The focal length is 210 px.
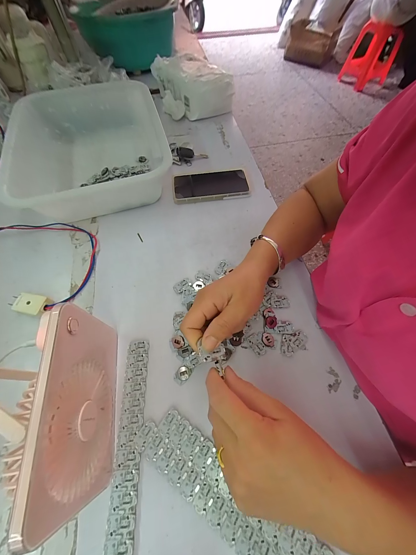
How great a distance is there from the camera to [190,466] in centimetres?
24.4

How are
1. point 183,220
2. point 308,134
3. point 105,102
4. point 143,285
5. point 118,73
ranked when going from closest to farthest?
point 143,285 < point 183,220 < point 105,102 < point 118,73 < point 308,134

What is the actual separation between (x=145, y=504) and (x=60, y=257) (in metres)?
0.39

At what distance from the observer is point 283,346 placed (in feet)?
1.00

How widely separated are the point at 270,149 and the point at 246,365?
1.86m

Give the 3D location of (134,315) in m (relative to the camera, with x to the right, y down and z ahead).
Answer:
(-0.116, 0.060, 0.336)

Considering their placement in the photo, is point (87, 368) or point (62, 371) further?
point (87, 368)

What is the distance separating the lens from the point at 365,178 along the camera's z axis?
23.9 centimetres

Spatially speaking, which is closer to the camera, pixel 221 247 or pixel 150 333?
pixel 150 333

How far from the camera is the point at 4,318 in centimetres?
34.3

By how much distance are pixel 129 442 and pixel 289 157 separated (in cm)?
192.6

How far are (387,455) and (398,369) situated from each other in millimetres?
143

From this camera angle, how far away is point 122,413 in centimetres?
27.2

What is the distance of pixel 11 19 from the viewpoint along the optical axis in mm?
624

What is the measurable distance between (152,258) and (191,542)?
36.2 cm

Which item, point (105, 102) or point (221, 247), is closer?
point (221, 247)

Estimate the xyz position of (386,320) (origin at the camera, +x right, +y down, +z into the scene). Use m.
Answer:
(0.160, 0.038, 0.191)

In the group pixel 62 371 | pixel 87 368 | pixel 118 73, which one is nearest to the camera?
pixel 62 371

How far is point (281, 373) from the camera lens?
297 mm

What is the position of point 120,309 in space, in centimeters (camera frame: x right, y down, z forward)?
(-14.1, 5.2, 34.3)

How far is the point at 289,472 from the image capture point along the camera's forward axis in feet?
0.50

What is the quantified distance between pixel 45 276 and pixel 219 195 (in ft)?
1.20

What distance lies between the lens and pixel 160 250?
0.39 meters
